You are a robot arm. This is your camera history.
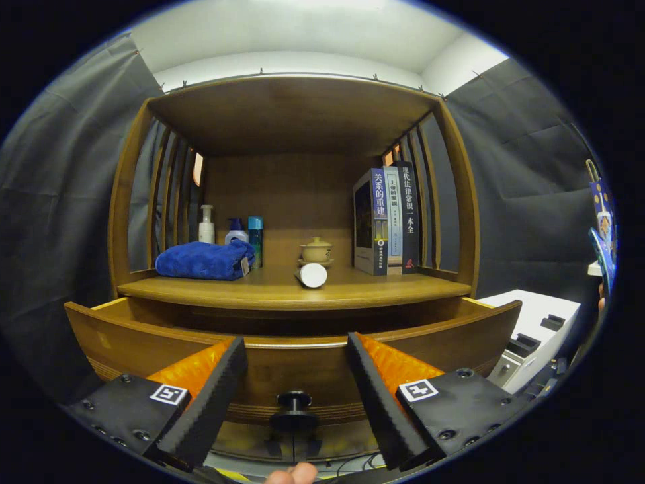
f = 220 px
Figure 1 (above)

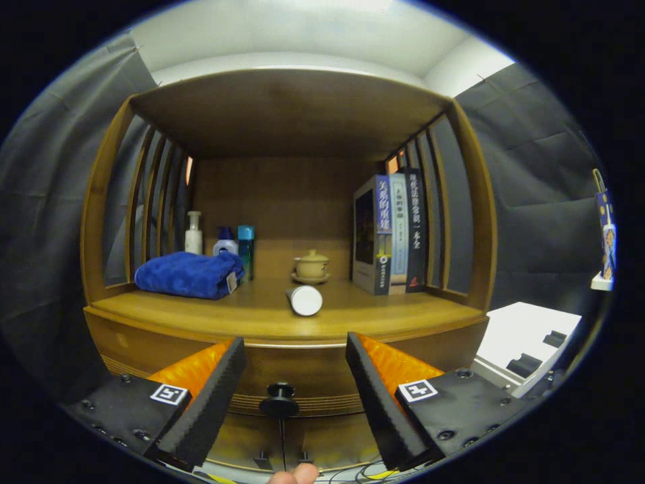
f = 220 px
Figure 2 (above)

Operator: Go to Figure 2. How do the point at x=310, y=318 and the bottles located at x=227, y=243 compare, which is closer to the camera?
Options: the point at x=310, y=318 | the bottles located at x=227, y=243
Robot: the point at x=310, y=318
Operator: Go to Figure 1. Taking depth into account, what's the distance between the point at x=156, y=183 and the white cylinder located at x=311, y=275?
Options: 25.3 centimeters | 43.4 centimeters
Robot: 43.4 centimeters
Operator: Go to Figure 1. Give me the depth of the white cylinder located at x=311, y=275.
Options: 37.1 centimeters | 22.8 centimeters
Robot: 37.1 centimeters
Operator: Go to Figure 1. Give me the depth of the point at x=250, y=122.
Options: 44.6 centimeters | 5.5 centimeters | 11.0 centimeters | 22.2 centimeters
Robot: 44.6 centimeters
